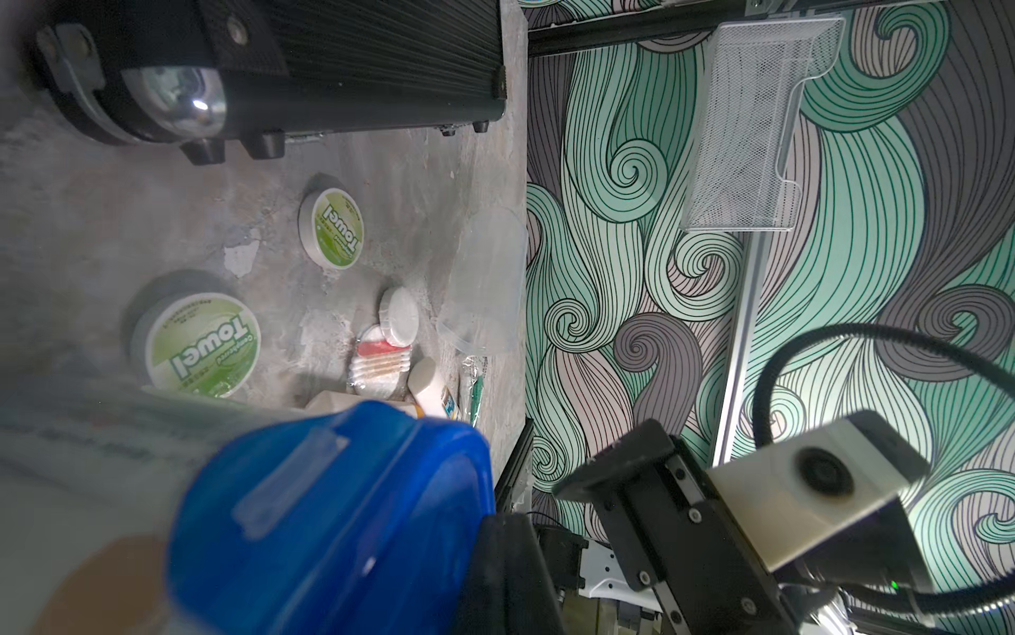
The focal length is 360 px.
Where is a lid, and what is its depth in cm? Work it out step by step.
Position in the image: (399, 311)
Edges: (395, 287), (402, 346)
Span in the image = sqrt((402 - 395)**2 + (346 - 287)**2) = 59 px
True span ~ 4.4 cm
Distance from the camera = focal length * true span / span in the image = 360 * 4.4 / 59 = 26.8 cm
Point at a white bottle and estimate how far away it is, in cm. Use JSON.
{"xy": [428, 389], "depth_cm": 31.2}
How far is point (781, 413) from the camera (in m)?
0.709
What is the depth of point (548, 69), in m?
0.661
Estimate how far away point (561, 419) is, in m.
0.846
